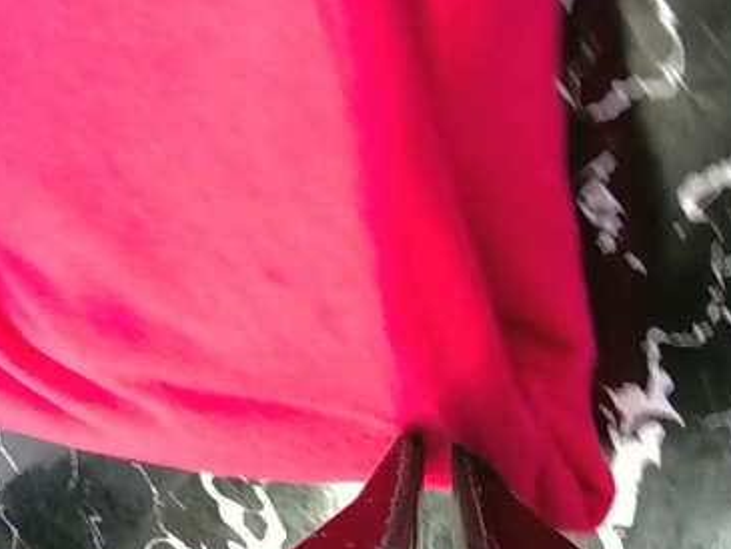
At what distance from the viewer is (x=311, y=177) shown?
0.135 metres

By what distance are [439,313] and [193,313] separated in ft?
0.185

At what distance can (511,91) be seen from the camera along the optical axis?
0.115 m

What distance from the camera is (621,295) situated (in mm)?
120

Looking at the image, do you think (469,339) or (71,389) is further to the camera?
(71,389)

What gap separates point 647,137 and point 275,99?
60 mm

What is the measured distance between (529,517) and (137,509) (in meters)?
0.167

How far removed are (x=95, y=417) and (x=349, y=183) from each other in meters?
0.096

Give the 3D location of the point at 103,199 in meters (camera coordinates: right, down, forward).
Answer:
(-0.051, -0.014, 0.161)

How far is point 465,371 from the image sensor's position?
12.9 cm

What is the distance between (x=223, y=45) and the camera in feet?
0.443

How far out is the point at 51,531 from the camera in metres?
0.274

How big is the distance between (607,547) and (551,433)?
0.030 meters

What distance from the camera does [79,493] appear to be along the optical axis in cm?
24.9

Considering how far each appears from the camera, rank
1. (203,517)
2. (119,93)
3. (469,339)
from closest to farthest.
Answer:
(469,339)
(119,93)
(203,517)

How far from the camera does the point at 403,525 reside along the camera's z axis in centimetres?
10.2

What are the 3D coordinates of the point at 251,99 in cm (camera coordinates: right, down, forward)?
(-1.9, -2.9, 13.6)

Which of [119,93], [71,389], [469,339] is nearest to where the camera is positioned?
[469,339]

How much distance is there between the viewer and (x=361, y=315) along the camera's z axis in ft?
0.456

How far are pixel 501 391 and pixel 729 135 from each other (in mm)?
53

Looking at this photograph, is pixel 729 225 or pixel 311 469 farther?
pixel 311 469

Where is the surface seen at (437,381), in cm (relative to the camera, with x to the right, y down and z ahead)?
(1.2, 1.8, 13.1)

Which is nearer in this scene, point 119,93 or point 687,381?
point 687,381
